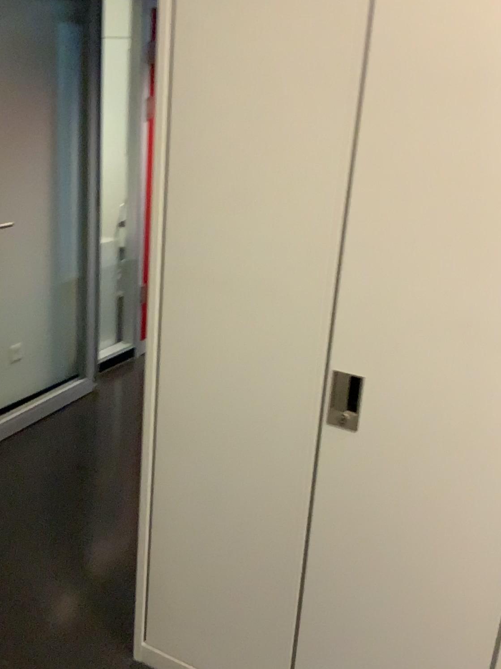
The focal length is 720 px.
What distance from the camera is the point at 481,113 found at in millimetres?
1362

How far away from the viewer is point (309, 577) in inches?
71.4

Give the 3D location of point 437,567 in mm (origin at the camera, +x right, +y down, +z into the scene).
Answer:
(419, 523, 1637)

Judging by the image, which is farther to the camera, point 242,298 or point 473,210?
point 242,298

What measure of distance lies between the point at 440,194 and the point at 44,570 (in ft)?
6.07

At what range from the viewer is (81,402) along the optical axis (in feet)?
12.4

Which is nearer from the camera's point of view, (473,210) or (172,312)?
(473,210)

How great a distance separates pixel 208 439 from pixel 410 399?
1.81ft

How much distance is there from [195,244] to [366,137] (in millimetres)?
488

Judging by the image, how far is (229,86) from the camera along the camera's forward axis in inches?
62.9

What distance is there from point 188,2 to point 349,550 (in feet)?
4.36

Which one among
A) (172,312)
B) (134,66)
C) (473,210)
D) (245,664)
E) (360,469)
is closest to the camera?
(473,210)

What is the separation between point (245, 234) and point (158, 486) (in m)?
0.75

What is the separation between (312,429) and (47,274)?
7.78 ft

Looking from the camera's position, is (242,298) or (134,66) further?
(134,66)

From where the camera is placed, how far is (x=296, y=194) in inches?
62.3

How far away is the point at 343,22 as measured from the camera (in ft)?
4.74

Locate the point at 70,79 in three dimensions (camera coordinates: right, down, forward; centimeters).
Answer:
(-89, -126, 351)

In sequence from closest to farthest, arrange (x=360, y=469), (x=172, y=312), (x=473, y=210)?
(x=473, y=210) < (x=360, y=469) < (x=172, y=312)

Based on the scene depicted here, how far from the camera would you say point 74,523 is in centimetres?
274

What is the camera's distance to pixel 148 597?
6.96ft

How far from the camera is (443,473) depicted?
5.16ft

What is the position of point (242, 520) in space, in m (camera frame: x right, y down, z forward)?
(-0.02, 0.48, 1.87)
